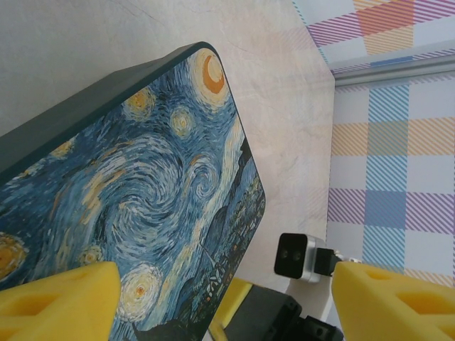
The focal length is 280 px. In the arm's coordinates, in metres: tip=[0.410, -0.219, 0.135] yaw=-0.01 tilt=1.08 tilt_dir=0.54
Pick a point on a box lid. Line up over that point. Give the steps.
Box lid: pixel (149, 177)
Where the gripper would land: (143, 258)
Error right in the picture ≈ 0.002 m
Error up in the picture ≈ 0.034 m
Picture right, in the arm's axes = (cos(yaw), sin(yaw)) = (cos(-0.01), sin(-0.01)) = (1.000, -0.010)
Picture up, in the arm's axes = (-sin(yaw), cos(yaw)) = (0.010, 1.000)
Move = error right * picture right + error up * picture up = 0.002 * (1.000, -0.010) + 0.034 * (0.010, 1.000) = (0.002, 0.034) m
Target = tip + move = (0.410, -0.219) + (0.002, 0.034) = (0.412, -0.185) m
Length of the move = sqrt(0.002^2 + 0.034^2) = 0.034 m
Lined up already (within 0.02 m)? 0.034 >= 0.02, so no
